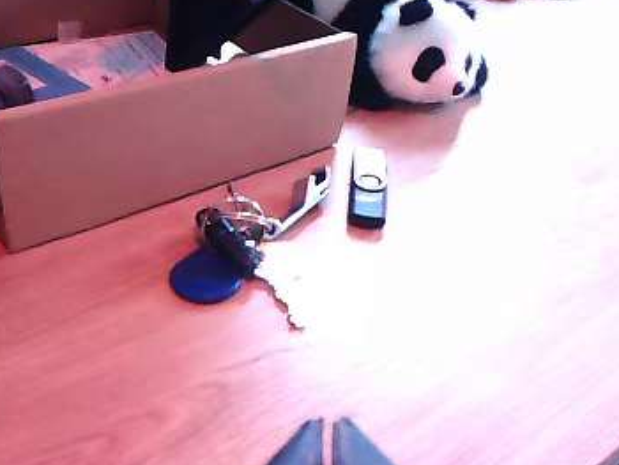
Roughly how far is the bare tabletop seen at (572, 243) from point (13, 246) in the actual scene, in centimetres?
27.7
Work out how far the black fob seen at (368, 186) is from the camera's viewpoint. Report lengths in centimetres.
42.9
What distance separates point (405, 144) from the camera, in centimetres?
49.2
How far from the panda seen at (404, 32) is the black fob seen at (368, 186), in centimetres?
12.8
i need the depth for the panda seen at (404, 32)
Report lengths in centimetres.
50.5
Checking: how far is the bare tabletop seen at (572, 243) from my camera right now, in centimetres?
42.0
